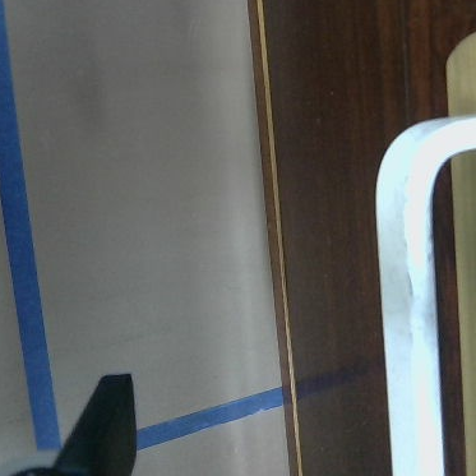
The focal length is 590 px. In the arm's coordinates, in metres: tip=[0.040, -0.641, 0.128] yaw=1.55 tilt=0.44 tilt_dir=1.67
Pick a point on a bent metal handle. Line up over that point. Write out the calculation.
Bent metal handle: pixel (412, 162)
Spot straight below the gripper: (175, 281)
Error right in the picture ≈ 0.012 m
Error up in the picture ≈ 0.060 m
Picture right, in the arm's axes = (cos(yaw), sin(yaw)) = (cos(1.55), sin(1.55)) = (0.021, 1.000)
Picture up, in the arm's axes = (-sin(yaw), cos(yaw)) = (-1.000, 0.021)
Move = error right × picture right + error up × picture up = 0.012 × (0.021, 1.000) + 0.060 × (-1.000, 0.021) = (-0.060, 0.013) m
Goal = tip + move = (0.040, -0.641) + (-0.060, 0.013) = (-0.020, -0.628) m
Distance to move = √((-0.060)² + 0.013²) = 0.061 m
Lined up to begin with (within 0.02 m)? 0.061 ≥ 0.02, so no
